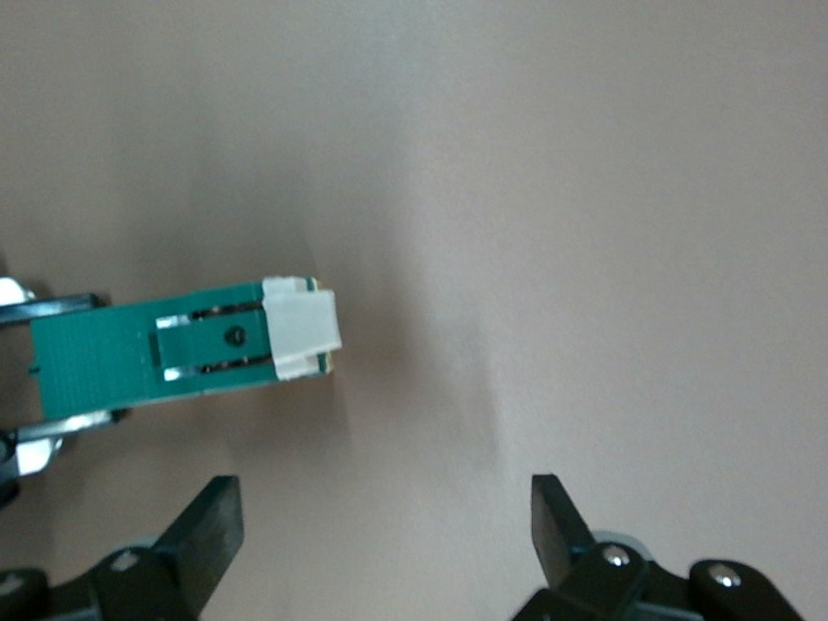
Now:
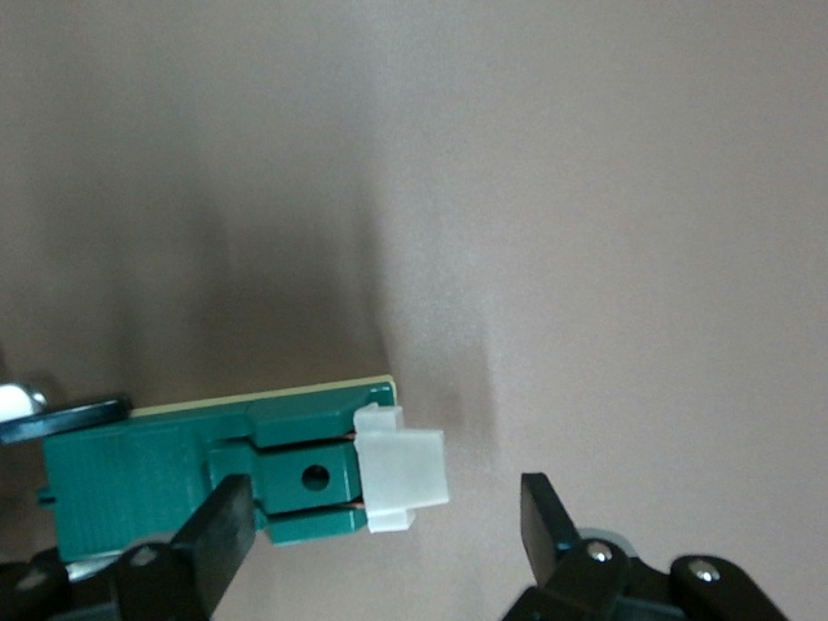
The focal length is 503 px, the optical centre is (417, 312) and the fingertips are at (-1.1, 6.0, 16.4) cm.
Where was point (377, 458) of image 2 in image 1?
[281, 315]
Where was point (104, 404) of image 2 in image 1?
[81, 297]
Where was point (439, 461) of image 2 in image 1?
[329, 313]
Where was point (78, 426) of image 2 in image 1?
[60, 311]
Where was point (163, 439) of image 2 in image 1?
[123, 318]
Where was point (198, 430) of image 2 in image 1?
[149, 310]
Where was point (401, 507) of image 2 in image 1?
[300, 354]
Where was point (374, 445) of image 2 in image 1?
[278, 305]
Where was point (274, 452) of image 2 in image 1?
[204, 318]
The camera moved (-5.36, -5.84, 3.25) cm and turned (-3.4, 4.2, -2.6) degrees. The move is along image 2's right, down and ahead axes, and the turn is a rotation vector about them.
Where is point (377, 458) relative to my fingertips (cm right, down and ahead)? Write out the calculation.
Same point in image 1: (281, 315)
Lens distortion: small
With the camera's turn undone = (281, 315) rotated by (3.4, -4.2, 2.6) degrees = (241, 278)
Disparity in y = 278 − 458 = -180 px
Pixels from centre = 278 − 312 = -34 px
Depth = (focal length × move down − pixels from centre × move ahead) / disparity = (503 × (-5.84) − (-34) × 3.25) / (-180) = (-2937.52 − (-110.5)) / (-180) = -2827.02 / (-180) = 15.7 cm
Right of the camera = (x − centre x) × depth / focal length = (377 − 417) × 15.7 / 503 = -1.2 cm
Down from the camera = (y − centre y) × depth / focal length = (458 − 312) × 15.7 / 503 = 4.6 cm
Offset = (right, down, depth) − fingertips = (-1.2, 4.6, 15.7) − (-1.1, 6.0, 16.4) = (-0.1, -1.4, -0.7) cm
Between the fingers? maybe
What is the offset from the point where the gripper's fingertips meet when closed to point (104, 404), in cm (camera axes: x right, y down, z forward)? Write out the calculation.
Same point in image 1: (81, 297)
Lens distortion: small
With the camera's turn undone = (81, 297) rotated by (3.4, -4.2, 2.6) degrees = (25, 248)
Disparity in y = 248 − 404 = -156 px
Pixels from centre = 248 − 312 = -64 px
Depth = (focal length × move down − pixels from centre × move ahead) / disparity = (503 × (-5.84) − (-64) × 3.25) / (-156) = (-2937.52 − (-208)) / (-156) = -2729.52 / (-156) = 17.5 cm
Right of the camera = (x − centre x) × depth / focal length = (104 − 417) × 17.5 / 503 = -10.9 cm
Down from the camera = (y − centre y) × depth / focal length = (404 − 312) × 17.5 / 503 = 3.2 cm
Offset = (right, down, depth) − fingertips = (-10.9, 3.2, 17.5) − (-1.1, 6.0, 16.4) = (-9.8, -2.8, 1.1) cm
Between the fingers? no
